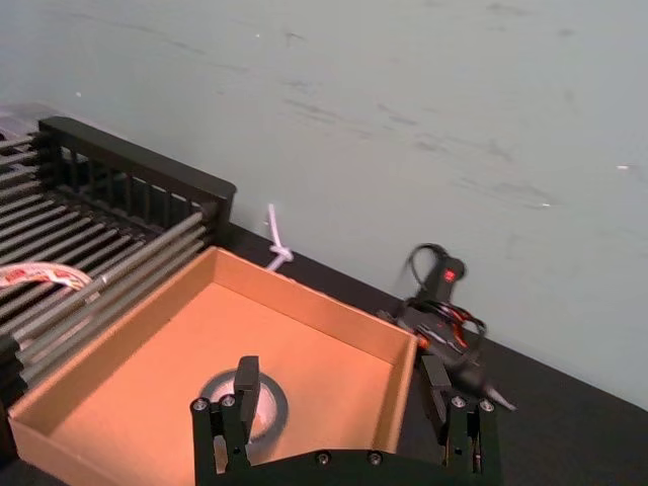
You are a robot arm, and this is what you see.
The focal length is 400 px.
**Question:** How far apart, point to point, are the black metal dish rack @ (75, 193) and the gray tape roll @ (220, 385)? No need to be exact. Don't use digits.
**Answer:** Twenty-eight centimetres.

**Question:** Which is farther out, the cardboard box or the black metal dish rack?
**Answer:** The black metal dish rack.

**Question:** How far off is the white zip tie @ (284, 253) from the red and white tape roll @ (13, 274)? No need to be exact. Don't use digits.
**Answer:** Twenty-three centimetres.

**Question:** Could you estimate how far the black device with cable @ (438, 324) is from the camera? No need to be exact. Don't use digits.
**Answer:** Thirty-five centimetres.

